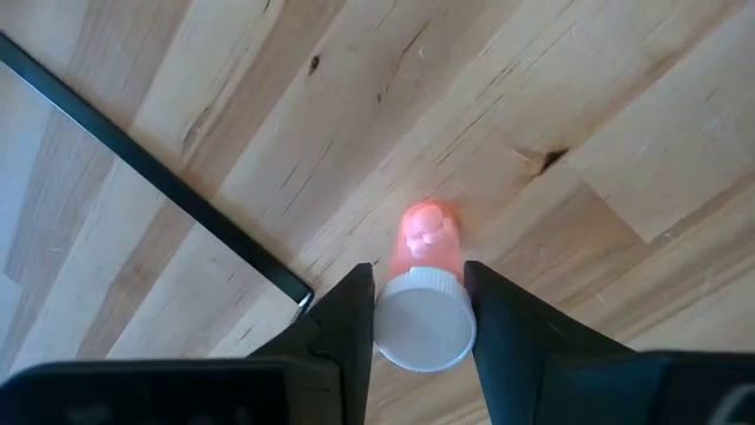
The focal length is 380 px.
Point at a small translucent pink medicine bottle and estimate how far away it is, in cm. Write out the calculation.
Position in the image: (426, 328)
Edges: (379, 295), (461, 280)
Size in pixels = √((461 − 379)² + (295 − 280)²) = 83 px
Real size ≈ 2.0 cm
Depth = focal length × real size / size in pixels = 380 × 2.0 / 83 = 9.2 cm
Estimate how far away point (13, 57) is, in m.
0.160
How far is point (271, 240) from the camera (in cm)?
17.0
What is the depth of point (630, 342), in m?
0.156
